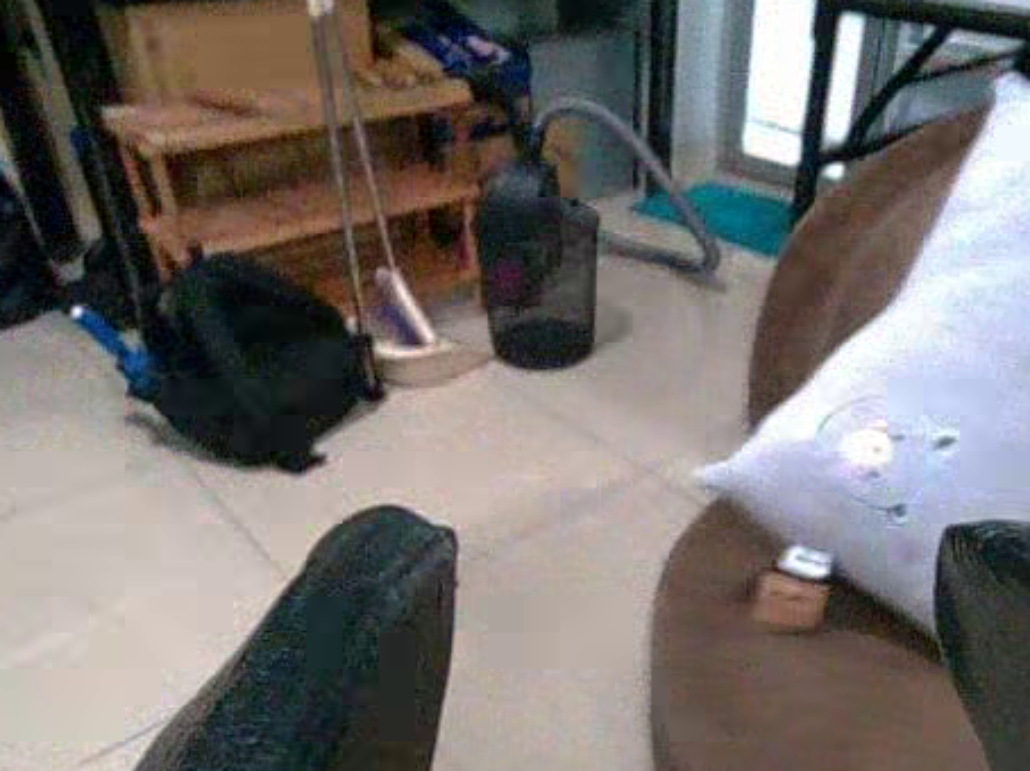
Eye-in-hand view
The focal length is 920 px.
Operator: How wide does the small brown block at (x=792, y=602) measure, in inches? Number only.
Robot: 1.9
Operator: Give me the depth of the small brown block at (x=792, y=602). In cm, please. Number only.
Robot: 62.3
